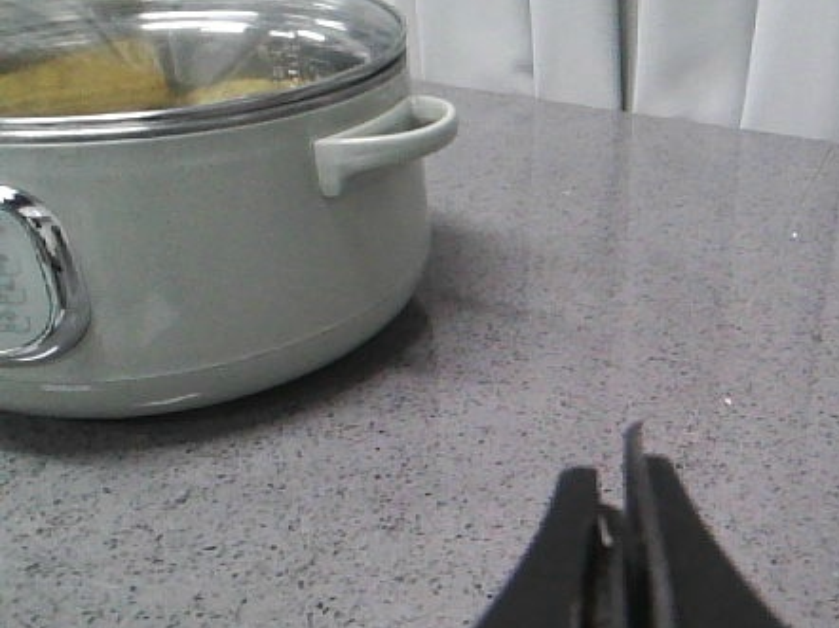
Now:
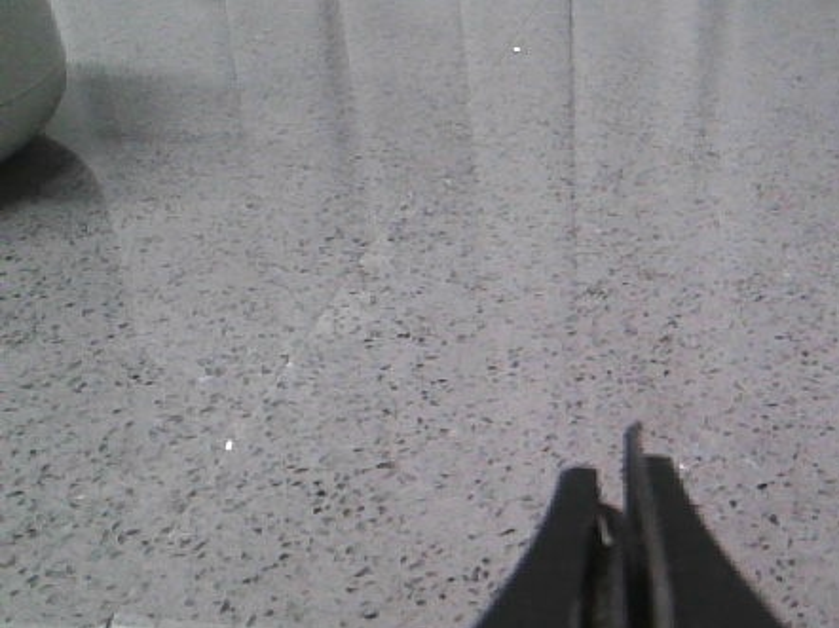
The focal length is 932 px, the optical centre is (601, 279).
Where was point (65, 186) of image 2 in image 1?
[420, 356]
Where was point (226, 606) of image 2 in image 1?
out of view
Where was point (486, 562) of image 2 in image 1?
out of view
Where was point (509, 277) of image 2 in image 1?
[780, 534]
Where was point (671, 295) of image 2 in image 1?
out of view
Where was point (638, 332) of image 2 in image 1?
out of view
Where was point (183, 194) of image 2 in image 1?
[510, 380]
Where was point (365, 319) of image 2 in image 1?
hidden
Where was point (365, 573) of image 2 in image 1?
out of view
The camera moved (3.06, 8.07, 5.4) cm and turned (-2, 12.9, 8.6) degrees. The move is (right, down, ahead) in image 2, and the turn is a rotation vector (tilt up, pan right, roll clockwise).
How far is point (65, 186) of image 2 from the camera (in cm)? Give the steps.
Same point in image 1: (420, 356)
Lens distortion: small
Corrected for the turn = (420, 356) rotated by (2, -12.9, -8.6) degrees = (202, 372)
Disparity in y = 372 - 186 = 186 px
Pixels from centre = 372 - 279 = 93 px
Depth = (focal length × move down - pixels from centre × move ahead) / disparity = (932 × 8.07 - 93 × 5.4) / 186 = (7521.24 - 502.2) / 186 = 7019.04 / 186 = 37.7 cm
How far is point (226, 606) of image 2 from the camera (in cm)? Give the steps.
Same point in image 1: out of view, so can't triangulate
Depth by eye ≈ 19.6 cm
